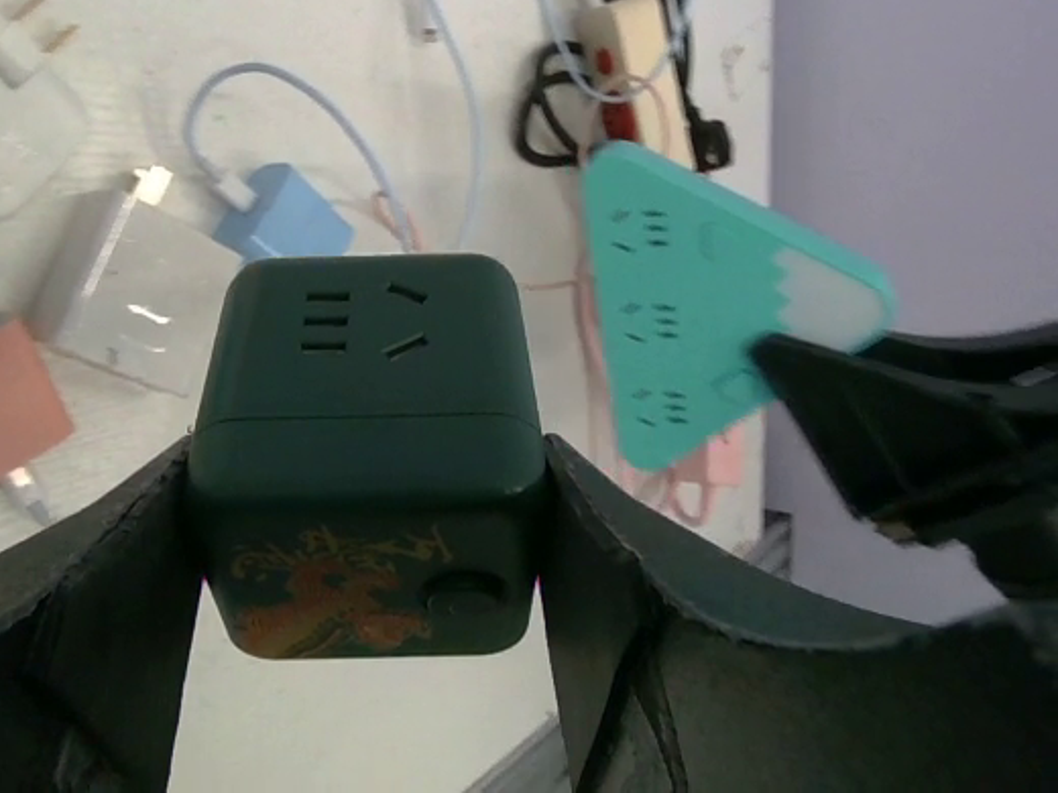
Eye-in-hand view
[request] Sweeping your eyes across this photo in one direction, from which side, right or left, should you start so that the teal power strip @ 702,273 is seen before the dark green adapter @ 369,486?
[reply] Right.
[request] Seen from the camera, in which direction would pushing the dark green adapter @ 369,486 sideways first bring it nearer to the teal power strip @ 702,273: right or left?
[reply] Right.
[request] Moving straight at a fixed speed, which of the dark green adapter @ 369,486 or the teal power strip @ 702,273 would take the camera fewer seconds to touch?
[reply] The dark green adapter.
